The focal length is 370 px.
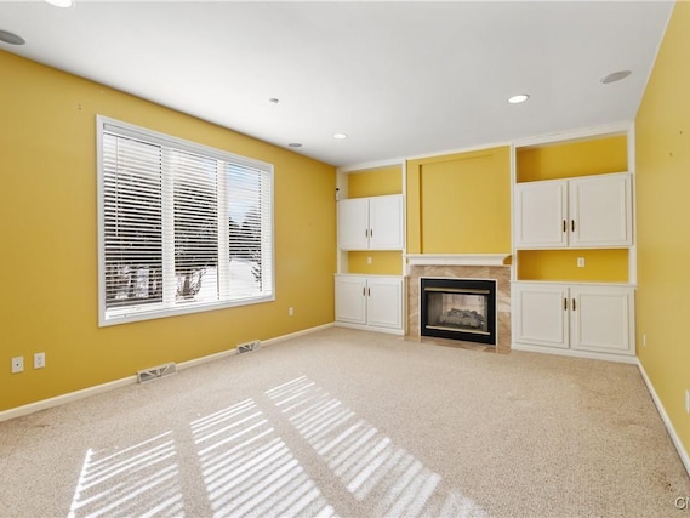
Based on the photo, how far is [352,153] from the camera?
561cm

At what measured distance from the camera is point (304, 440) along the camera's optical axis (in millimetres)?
2451

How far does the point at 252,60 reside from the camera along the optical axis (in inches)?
112

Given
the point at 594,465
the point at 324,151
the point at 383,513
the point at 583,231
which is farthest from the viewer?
the point at 324,151

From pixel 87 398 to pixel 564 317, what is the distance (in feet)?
16.6

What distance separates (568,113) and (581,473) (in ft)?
11.7

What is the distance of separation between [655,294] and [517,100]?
210 cm

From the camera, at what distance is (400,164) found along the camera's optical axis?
5.97 m

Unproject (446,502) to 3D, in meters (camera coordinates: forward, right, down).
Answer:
(1.83, 0.49, 1.19)

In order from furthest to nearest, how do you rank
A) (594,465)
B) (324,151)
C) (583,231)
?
(324,151)
(583,231)
(594,465)

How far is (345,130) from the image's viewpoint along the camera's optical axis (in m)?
4.53

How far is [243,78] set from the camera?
314cm

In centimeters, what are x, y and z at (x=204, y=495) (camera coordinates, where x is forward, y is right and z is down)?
(187, -71, 120)

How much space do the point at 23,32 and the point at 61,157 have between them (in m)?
0.89

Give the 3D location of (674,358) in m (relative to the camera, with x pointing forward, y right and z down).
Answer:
(2.43, 2.10, 0.63)

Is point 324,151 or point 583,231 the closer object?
point 583,231

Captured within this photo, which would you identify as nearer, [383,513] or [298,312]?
[383,513]

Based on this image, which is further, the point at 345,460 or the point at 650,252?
the point at 650,252

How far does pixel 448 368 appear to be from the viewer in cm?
407

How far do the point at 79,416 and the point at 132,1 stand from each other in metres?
2.88

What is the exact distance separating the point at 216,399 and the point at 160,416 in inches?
18.0

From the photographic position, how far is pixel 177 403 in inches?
120

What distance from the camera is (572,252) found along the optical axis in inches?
190
